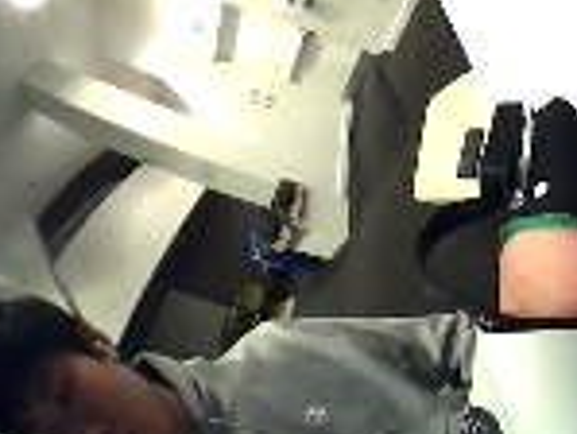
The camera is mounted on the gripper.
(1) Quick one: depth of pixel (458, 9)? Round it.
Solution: 0.4 m
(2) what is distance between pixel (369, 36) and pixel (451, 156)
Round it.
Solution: 2.3 m
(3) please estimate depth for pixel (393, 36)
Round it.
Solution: 2.4 m
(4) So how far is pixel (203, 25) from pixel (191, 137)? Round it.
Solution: 1.4 m
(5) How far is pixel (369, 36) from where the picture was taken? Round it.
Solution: 2.5 m
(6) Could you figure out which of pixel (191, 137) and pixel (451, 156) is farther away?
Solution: pixel (191, 137)
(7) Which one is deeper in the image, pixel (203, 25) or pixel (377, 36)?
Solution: pixel (203, 25)
